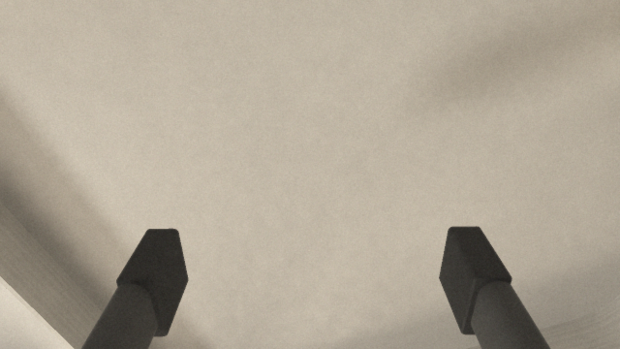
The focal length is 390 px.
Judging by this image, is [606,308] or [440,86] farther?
[606,308]

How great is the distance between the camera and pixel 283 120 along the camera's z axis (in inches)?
6.65

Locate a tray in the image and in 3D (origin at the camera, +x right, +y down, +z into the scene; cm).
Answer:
[312,163], at (0.1, -0.5, 17.8)

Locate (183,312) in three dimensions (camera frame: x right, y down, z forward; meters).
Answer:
(-0.071, 0.077, 0.221)

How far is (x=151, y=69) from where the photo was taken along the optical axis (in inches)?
6.28

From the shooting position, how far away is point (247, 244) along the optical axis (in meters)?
0.199

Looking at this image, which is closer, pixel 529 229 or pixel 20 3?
pixel 20 3

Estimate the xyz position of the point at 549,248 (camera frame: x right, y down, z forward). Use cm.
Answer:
(12.0, 3.7, 19.8)

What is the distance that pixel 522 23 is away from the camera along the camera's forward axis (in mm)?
150

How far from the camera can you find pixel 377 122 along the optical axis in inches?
6.64

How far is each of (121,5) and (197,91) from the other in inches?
1.61

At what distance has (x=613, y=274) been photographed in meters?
0.205

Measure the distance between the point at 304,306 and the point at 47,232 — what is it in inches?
5.40

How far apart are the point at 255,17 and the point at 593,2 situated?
126mm

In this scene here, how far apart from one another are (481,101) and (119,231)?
179 millimetres

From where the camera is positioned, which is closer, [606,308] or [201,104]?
[201,104]

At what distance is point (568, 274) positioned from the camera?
0.674 ft

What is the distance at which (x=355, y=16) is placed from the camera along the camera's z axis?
15.0 cm
